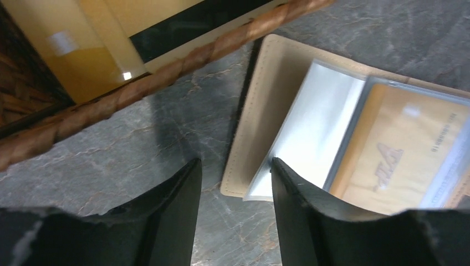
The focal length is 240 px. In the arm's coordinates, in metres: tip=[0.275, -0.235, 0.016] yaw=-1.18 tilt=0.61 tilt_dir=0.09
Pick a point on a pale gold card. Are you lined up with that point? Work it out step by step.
Pale gold card: at (410, 123)
Where the gripper would land if it went straight down: (233, 159)
Gap right in the picture ≈ 0.104 m
Gap up in the picture ≈ 0.024 m
Picture right, in the arm's axes = (cos(yaw), sin(yaw)) = (cos(-1.18), sin(-1.18)) = (0.381, -0.925)
Picture up, in the arm's axes = (-sin(yaw), cos(yaw)) = (0.925, 0.381)
Move = gap right · picture right + gap up · picture up = 0.104 · (0.381, -0.925) + 0.024 · (0.925, 0.381) = (0.062, -0.087) m
Target = tip + move = (0.275, -0.235) + (0.062, -0.087) = (0.337, -0.322) m
Distance to move = √(0.062² + (-0.087)²) = 0.107 m
Lined up (within 0.02 m)? 0.107 ≥ 0.02, so no
